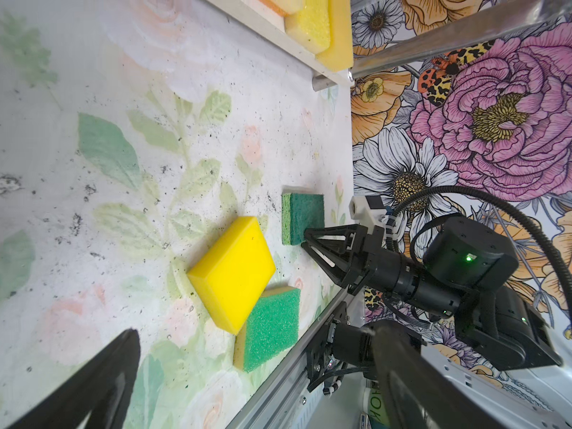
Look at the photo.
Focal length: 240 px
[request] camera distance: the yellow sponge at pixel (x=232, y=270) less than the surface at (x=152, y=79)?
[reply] No.
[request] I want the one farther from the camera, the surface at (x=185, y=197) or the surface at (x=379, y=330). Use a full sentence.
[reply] Of the two, the surface at (x=185, y=197) and the surface at (x=379, y=330), the farther is the surface at (x=185, y=197).
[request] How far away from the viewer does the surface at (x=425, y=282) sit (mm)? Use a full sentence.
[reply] The distance between the camera and the surface at (x=425, y=282) comes out to 329 mm.
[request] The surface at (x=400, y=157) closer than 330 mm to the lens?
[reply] No.
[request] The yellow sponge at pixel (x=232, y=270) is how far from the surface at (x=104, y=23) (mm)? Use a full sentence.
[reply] The distance from the surface at (x=104, y=23) to the yellow sponge at pixel (x=232, y=270) is 197 mm.
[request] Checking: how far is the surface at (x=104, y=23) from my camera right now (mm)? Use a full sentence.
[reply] The depth of the surface at (x=104, y=23) is 145 mm.
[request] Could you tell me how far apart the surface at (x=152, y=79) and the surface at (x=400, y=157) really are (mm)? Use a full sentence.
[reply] The distance from the surface at (x=152, y=79) to the surface at (x=400, y=157) is 668 mm.
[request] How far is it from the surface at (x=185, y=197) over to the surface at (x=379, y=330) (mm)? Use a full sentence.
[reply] Between the surface at (x=185, y=197) and the surface at (x=379, y=330), the distance is 171 mm.
